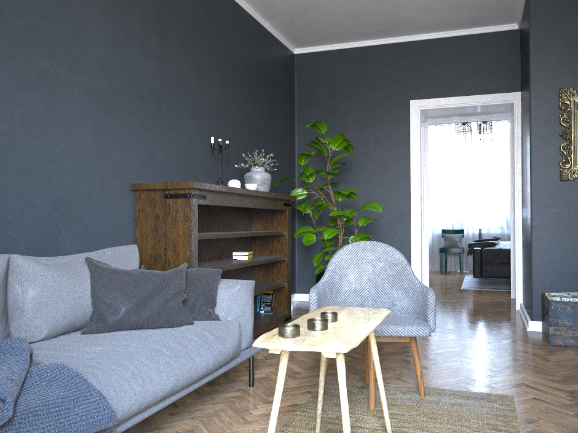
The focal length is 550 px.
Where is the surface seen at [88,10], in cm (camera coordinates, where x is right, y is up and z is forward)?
(-114, 118, 313)

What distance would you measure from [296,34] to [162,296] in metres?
4.23

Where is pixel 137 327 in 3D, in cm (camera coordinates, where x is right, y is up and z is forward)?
(-69, -50, 248)

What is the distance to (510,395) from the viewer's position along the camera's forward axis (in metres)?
2.85

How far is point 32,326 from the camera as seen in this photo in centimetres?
228

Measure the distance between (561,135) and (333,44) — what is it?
2873mm

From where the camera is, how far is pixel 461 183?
10177 millimetres

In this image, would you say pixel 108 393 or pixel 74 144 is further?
pixel 74 144

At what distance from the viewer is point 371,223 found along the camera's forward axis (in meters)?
6.20

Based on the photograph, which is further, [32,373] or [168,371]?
[168,371]

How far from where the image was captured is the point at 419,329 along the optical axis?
2669 millimetres

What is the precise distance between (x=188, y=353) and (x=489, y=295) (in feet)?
17.7

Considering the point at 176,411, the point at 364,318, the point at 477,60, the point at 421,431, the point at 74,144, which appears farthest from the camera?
the point at 477,60

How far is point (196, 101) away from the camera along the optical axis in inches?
169

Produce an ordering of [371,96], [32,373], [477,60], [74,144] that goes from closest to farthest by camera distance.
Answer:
1. [32,373]
2. [74,144]
3. [477,60]
4. [371,96]

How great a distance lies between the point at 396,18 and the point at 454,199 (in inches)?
212

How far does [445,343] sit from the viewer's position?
4.12 metres

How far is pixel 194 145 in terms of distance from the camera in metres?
4.25

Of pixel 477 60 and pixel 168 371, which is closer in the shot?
pixel 168 371

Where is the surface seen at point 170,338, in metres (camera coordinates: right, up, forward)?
(-0.52, -0.54, 2.42)

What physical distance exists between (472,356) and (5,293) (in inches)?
113

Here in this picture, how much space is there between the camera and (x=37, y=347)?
86.0 inches

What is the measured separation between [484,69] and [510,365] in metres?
3.52
